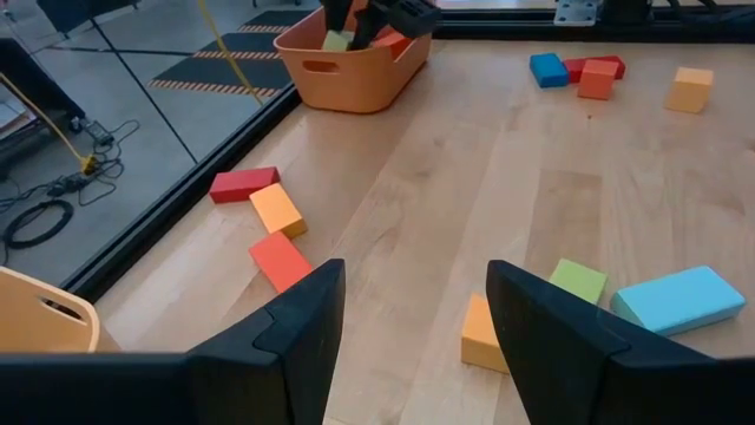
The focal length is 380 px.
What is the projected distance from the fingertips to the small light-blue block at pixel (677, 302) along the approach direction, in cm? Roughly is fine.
Approximately 9 centimeters.

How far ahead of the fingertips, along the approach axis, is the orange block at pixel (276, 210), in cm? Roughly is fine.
Approximately 21 centimeters.

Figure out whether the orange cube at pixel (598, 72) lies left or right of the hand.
Right.

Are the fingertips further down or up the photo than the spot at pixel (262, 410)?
Up.

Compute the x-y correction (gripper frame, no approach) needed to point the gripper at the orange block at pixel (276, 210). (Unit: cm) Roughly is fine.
Left 10 centimeters, then down 5 centimeters.

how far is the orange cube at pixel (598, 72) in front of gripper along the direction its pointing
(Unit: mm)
Approximately 317 millimeters.

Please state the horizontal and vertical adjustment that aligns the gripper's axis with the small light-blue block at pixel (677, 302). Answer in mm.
Right 159 millimeters, then down 65 millimeters.

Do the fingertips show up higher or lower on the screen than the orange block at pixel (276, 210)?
Lower.

